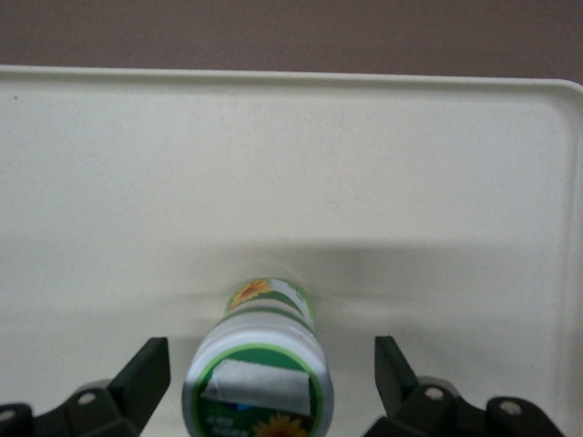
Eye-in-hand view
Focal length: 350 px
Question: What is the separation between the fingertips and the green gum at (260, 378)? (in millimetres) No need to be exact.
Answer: About 37 millimetres

